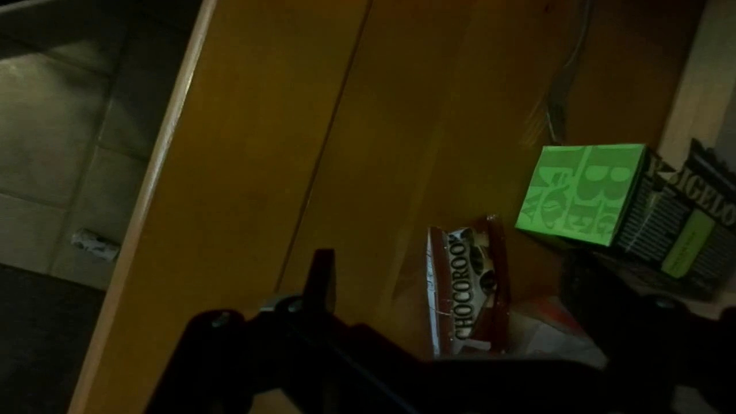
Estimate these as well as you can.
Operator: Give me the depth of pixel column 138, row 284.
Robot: 23.2 cm
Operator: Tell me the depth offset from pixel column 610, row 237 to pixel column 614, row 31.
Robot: 9.2 cm
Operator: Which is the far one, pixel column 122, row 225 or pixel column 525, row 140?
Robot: Pixel column 122, row 225
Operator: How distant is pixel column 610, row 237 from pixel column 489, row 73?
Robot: 14.1 cm
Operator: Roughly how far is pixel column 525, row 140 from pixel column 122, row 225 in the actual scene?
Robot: 89.5 cm
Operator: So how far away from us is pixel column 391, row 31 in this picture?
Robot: 27.6 cm
